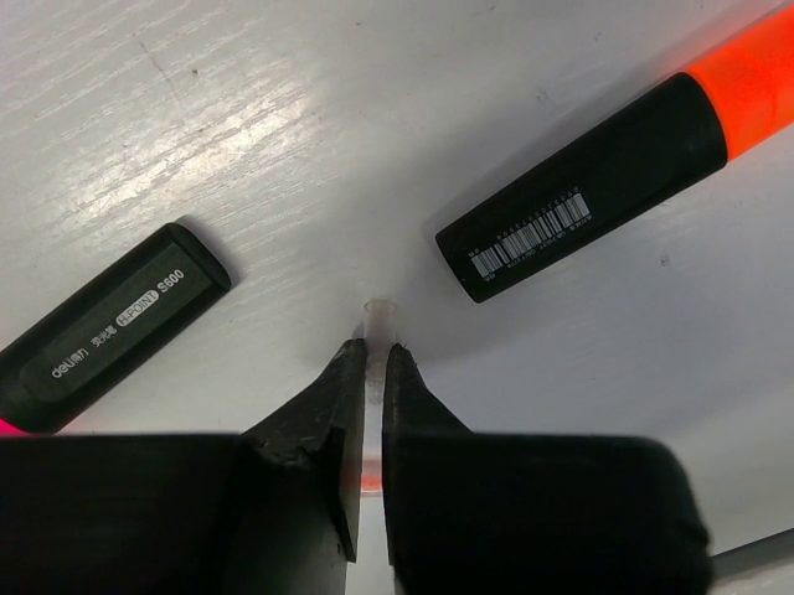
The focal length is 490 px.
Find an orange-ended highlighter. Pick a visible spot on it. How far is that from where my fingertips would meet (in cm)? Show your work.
Where the fingertips would meet: pixel (377, 356), depth ≈ 14.9 cm
Orange-ended highlighter: pixel (732, 99), depth ≈ 11.3 cm
Ahead = object depth - fingertip depth = 11.3 - 14.9 = -3.6 cm
Right of the fingertips ≈ 8.5 cm
Down from the fingertips ≈ -6.4 cm
Total distance = √(ahead² + right² + down²) = √((-3.6)² + 8.5² + (-6.4)²) = 11.2 cm
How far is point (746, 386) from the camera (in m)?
0.17
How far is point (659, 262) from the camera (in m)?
0.15
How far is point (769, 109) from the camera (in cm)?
11.5
